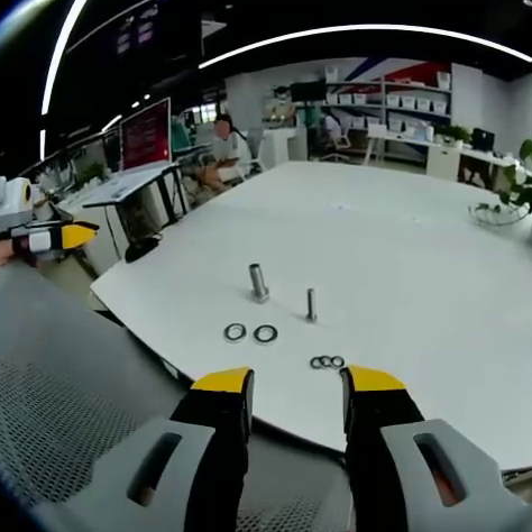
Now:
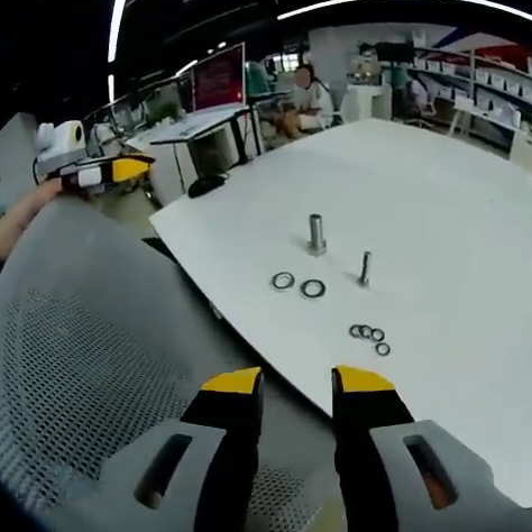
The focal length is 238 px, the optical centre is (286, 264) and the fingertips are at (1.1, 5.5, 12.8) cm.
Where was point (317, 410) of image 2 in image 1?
[303, 443]
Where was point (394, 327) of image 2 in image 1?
[352, 351]
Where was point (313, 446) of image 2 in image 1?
[313, 476]
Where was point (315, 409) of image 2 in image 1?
[301, 442]
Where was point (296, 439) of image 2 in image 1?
[294, 474]
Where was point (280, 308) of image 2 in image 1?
[237, 357]
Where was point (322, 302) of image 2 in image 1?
[277, 344]
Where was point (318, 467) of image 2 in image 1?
[328, 491]
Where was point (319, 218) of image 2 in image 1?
[258, 266]
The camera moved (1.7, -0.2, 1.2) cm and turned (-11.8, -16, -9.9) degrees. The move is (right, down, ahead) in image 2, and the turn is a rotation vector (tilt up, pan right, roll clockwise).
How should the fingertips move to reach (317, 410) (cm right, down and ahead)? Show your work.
Match in image 1: (303, 443)
Lens distortion: too large to triangulate
Depth by eye ≈ 22.4 cm
Right of the camera ≈ 3.3 cm
Down from the camera ≈ 15.9 cm
From the fingertips = (right, down, depth) - fingertips = (3.3, 15.9, 22.4) - (1.1, 5.5, 12.8) = (2.2, 10.4, 9.6) cm
Is that point where the fingertips would close? no
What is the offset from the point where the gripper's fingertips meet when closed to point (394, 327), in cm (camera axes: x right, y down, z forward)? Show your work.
Match in image 1: (352, 351)
Lens distortion: too large to triangulate
Depth by eye ≈ 27.5 cm
Right of the camera ≈ 13.7 cm
Down from the camera ≈ 8.0 cm
From the fingertips = (right, down, depth) - fingertips = (13.7, 8.0, 27.5) - (1.1, 5.5, 12.8) = (12.6, 2.5, 14.7) cm
Is that point where the fingertips would close? no
